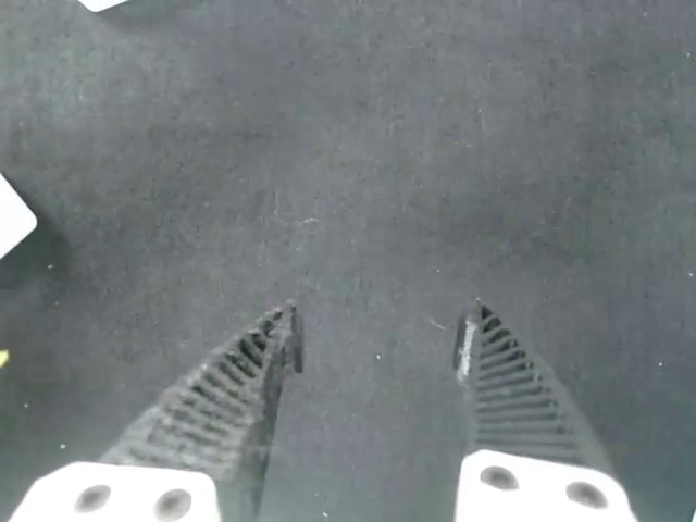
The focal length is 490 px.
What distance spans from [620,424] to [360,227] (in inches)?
5.29

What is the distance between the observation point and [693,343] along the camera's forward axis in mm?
205

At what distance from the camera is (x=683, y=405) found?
0.673 feet

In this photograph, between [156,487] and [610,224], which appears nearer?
[156,487]

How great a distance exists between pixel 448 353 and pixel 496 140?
3.44 inches

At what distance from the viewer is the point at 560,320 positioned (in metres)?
0.201

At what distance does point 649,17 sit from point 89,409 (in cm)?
27.1

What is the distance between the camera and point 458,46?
195mm

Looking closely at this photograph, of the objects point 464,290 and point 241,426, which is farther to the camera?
point 464,290

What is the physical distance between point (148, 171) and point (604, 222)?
181 mm

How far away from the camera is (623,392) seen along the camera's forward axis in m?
0.204

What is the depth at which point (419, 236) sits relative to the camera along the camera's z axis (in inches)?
7.76

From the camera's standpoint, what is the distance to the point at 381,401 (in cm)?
19.9

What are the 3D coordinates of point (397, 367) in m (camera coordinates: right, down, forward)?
(0.022, 0.046, 0.199)

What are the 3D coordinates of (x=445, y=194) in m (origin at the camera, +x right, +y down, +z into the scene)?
(0.041, -0.024, 0.197)

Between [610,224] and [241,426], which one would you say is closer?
[241,426]

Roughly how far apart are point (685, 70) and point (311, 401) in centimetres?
20.3

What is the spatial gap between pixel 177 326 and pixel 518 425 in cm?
14.2

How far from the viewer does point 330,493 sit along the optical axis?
0.199 metres

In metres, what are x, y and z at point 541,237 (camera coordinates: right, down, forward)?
(0.080, -0.007, 0.200)

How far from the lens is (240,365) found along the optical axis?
103mm
